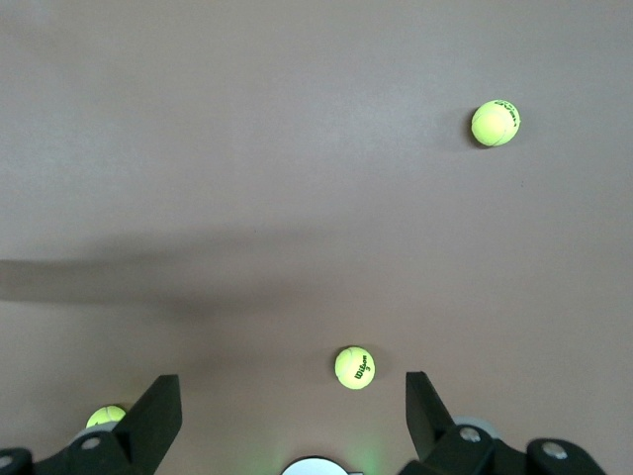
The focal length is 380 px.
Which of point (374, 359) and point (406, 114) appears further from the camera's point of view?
point (374, 359)

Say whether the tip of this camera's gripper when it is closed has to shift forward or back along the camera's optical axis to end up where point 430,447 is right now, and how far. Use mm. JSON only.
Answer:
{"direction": "back", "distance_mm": 41}

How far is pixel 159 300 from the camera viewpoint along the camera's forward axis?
2.229 feet

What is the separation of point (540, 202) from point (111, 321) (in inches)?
30.55

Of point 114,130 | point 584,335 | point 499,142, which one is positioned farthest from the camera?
point 584,335

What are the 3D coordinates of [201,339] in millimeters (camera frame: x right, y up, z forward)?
(-213, -183, 691)

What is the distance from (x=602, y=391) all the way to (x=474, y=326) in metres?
0.27

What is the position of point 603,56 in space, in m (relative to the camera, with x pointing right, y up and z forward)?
(0.443, 0.283, 0.590)

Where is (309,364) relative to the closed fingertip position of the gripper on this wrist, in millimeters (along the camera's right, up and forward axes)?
(-7, -169, 532)

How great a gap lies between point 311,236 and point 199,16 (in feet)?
1.28

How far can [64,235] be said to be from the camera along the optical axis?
0.66 meters

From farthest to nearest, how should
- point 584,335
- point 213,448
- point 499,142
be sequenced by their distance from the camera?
1. point 213,448
2. point 584,335
3. point 499,142

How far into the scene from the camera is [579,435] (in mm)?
709

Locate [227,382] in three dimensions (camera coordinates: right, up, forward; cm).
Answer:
(-16.8, -26.5, 70.5)

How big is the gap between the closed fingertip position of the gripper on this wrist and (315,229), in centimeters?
49.2

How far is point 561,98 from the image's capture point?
0.60m

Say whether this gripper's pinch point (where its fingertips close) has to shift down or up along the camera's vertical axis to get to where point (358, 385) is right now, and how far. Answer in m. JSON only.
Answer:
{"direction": "down", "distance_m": 0.185}

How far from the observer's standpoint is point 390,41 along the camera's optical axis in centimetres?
59.4

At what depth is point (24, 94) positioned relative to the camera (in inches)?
24.42

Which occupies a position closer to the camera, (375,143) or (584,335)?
(375,143)

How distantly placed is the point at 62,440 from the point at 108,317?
280 millimetres

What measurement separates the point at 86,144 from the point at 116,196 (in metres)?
0.10

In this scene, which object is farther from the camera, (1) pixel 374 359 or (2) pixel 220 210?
(1) pixel 374 359

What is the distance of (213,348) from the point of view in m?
0.69

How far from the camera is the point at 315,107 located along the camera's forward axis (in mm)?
614

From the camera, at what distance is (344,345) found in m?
0.69

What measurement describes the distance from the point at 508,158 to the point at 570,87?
141 millimetres
